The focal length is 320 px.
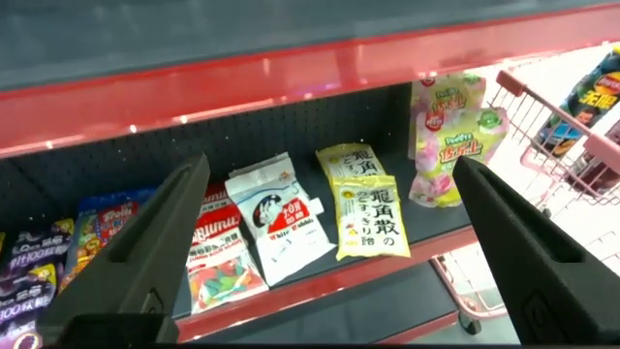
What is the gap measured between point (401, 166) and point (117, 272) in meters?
0.707

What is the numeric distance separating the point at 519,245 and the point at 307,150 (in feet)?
2.164

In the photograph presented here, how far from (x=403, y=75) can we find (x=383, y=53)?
0.085 feet

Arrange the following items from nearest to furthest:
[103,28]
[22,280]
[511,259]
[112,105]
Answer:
[511,259]
[112,105]
[103,28]
[22,280]

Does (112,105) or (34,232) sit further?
(34,232)

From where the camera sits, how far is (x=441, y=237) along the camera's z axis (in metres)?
0.617

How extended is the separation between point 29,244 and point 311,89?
2.083 feet

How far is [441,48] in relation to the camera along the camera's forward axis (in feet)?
0.882

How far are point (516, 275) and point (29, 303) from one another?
0.673 metres

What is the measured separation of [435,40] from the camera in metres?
0.265

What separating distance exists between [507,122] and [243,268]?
21.04 inches

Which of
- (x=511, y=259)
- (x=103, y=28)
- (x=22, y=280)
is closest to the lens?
(x=511, y=259)

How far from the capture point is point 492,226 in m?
0.104

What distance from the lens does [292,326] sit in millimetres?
875

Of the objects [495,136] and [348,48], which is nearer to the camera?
[348,48]

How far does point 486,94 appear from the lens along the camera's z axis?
0.699 meters

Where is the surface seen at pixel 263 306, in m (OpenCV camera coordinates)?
(-0.075, 0.213, 0.544)

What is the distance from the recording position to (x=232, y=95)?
0.236 metres

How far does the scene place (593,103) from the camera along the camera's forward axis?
54.1cm

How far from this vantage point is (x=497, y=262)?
0.101 m

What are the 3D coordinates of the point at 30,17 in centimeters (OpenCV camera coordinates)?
(-25.6, -15.3, 29.2)

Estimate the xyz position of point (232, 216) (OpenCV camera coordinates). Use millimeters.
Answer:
(-137, 63, 580)

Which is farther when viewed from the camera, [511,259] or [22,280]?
[22,280]
